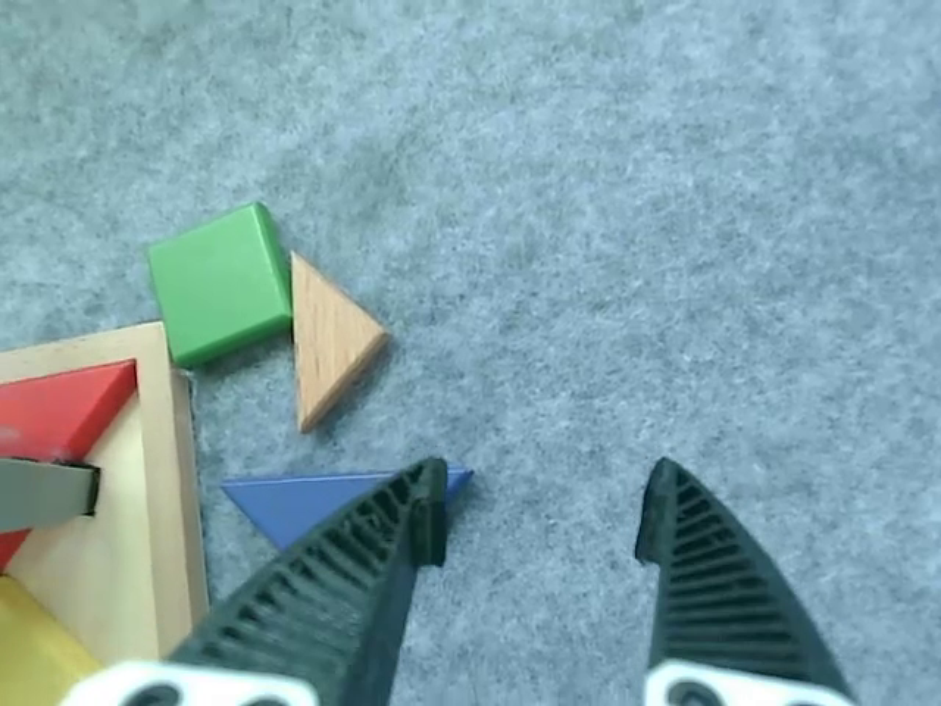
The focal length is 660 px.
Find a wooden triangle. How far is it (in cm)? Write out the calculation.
Pixel: (325, 352)
Edge pixels: (294, 342), (388, 340)
Span in pixels = √((388 - 294)² + (342 - 340)²) = 94 px
True span ≈ 2.5 cm
Distance from the camera = focal length · true span / span in pixels = 660 · 2.5 / 94 = 17.6 cm
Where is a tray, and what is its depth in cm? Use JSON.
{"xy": [184, 502], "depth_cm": 17.8}
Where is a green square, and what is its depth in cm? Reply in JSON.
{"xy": [219, 284], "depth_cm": 17.9}
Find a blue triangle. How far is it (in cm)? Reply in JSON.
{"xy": [293, 505], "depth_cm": 16.8}
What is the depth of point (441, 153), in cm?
18.4
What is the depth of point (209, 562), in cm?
17.9
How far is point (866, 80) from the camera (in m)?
0.166
